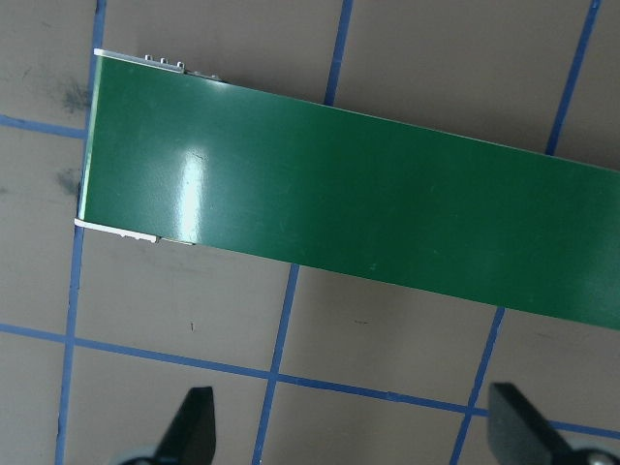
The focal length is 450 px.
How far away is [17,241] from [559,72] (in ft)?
2.004

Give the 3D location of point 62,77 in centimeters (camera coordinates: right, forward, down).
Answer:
(-26.1, 46.1, -15.8)

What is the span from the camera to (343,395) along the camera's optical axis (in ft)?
1.762

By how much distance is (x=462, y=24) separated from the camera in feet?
1.486

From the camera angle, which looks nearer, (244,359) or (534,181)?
(534,181)

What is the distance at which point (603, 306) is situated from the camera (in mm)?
442

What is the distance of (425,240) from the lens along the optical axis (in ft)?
1.400

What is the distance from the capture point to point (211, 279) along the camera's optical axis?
0.506 m

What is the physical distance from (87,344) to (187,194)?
24.7cm

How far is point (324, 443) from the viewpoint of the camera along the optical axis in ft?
1.805

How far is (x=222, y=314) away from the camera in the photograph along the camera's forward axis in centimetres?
51.5

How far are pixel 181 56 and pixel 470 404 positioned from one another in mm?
512

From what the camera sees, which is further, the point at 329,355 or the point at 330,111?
the point at 329,355

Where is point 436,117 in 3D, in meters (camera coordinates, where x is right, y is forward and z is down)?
(0.127, 0.471, -0.118)

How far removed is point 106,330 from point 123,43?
1.041 ft

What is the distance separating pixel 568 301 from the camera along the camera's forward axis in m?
0.440

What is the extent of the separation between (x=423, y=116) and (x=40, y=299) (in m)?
0.474

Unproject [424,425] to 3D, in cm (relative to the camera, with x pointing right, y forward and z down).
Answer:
(13.3, 54.6, 23.9)

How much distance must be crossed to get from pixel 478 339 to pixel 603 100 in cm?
29.3

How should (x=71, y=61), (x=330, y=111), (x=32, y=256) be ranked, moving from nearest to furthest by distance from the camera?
1. (x=330, y=111)
2. (x=71, y=61)
3. (x=32, y=256)

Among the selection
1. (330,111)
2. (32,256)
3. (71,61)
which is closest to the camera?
(330,111)

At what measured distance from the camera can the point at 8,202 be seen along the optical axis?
1.598ft

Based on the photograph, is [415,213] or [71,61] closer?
[415,213]
